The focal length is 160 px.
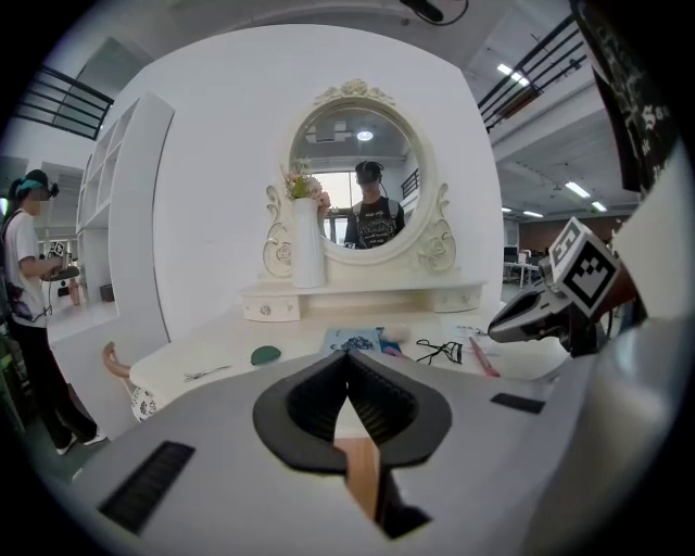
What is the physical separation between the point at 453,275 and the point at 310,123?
0.75 m

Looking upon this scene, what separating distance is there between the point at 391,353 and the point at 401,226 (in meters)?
0.41

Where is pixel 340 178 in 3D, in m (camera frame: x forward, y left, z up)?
(0.515, 0.020, 0.328)

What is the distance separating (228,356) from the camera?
25.2cm

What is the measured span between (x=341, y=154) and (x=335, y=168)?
0.06 m

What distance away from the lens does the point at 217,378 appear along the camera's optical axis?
19.4cm

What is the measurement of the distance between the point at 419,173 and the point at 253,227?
618mm

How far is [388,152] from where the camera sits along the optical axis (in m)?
0.50

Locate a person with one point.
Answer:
(26, 316)

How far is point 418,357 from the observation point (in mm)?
248

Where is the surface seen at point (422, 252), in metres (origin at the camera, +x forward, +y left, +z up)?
(0.517, -0.257, 0.073)

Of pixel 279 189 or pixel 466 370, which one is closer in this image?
pixel 466 370

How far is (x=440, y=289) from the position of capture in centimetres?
42.1

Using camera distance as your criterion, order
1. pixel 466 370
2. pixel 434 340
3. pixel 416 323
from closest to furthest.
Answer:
1. pixel 466 370
2. pixel 434 340
3. pixel 416 323

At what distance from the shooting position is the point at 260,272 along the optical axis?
20.76 inches

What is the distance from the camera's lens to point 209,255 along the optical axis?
0.53 metres

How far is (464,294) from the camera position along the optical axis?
1.356 ft

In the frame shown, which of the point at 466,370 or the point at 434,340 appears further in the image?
the point at 434,340
